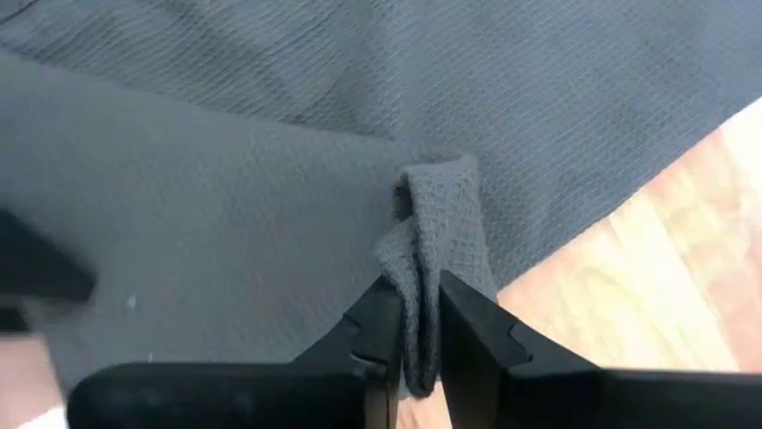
the towel at column 435, row 227 horizontal offset from tool tip: Right by 6 mm.
the towel at column 435, row 227 z-depth: 116 mm.
vertical error from the gripper axis to the towel at column 435, row 227, wrist view: Up by 12 mm.
